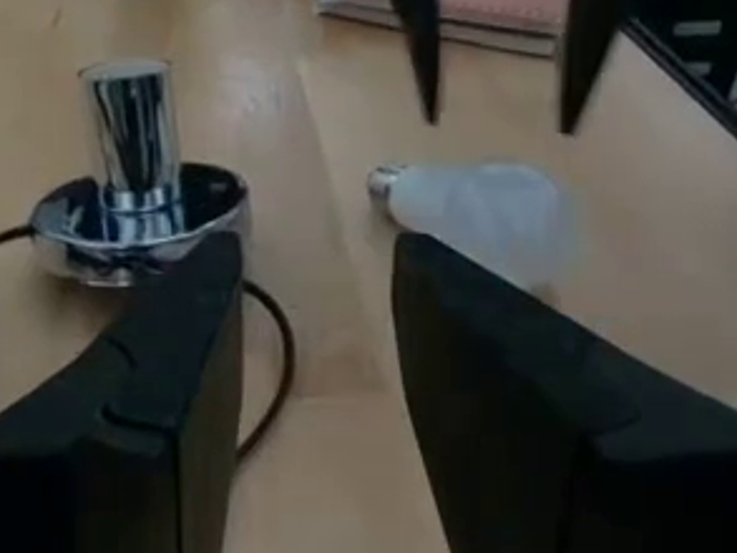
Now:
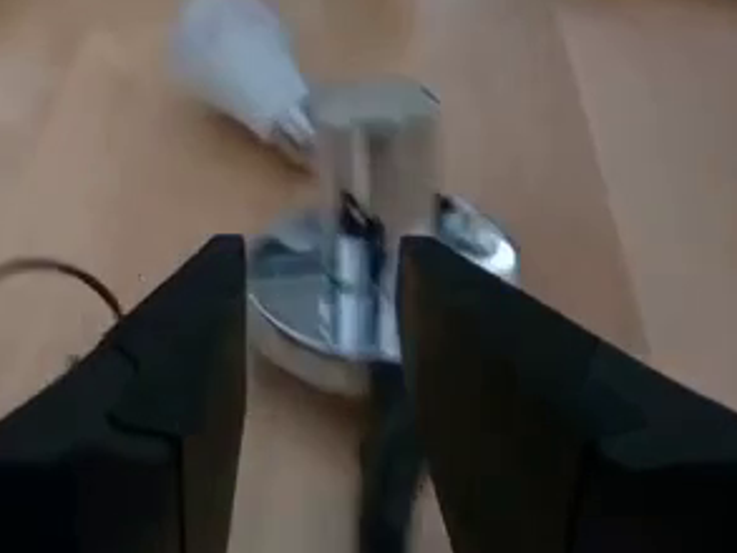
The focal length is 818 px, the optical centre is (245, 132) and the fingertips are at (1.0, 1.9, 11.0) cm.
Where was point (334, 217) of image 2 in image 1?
[104, 160]
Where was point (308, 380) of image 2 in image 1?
[86, 281]
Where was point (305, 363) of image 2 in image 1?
[88, 269]
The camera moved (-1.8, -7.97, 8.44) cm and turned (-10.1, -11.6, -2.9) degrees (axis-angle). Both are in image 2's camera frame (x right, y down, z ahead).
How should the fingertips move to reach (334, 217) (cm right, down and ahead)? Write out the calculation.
In image 1: (104, 160)
Lens distortion: small
Without the rotation = (104, 160) rotated by (10.1, 11.6, 2.9) degrees = (273, 12)
Parallax in y = 12 - 217 = -205 px
Pixels from centre = 12 - 132 = -120 px
Depth = (focal length * move down - pixels from centre * move ahead) / parallax = (818 * (-7.97) - (-120) * 8.44) / (-205) = (-6519.46 - (-1012.8)) / (-205) = -5506.66 / (-205) = 26.9 cm
Right of the camera = (x - centre x) * depth / focal length = (334 - 245) * 26.9 / 818 = 2.9 cm
Down from the camera = (y - centre y) * depth / focal length = (217 - 132) * 26.9 / 818 = 2.8 cm
Offset = (right, down, depth) - fingertips = (2.9, 2.8, 26.9) - (1.0, 1.9, 11.0) = (1.9, 0.9, 15.9) cm
If I closed now, would that point be between the fingertips? no
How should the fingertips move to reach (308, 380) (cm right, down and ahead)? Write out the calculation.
In image 1: (86, 281)
Lens distortion: small
Without the rotation = (86, 281) rotated by (10.1, 11.6, 2.9) degrees = (252, 130)
Parallax in y = 130 - 380 = -250 px
Pixels from centre = 130 - 132 = -2 px
Depth = (focal length * move down - pixels from centre * move ahead) / parallax = (818 * (-7.97) - (-2) * 8.44) / (-250) = (-6519.46 - (-16.88)) / (-250) = -6502.58 / (-250) = 26.0 cm
Right of the camera = (x - centre x) * depth / focal length = (308 - 245) * 26.0 / 818 = 2.0 cm
Down from the camera = (y - centre y) * depth / focal length = (380 - 132) * 26.0 / 818 = 7.9 cm
Offset = (right, down, depth) - fingertips = (2.0, 7.9, 26.0) - (1.0, 1.9, 11.0) = (1.0, 6.0, 15.0) cm
If I closed now, would that point be between the fingertips? no
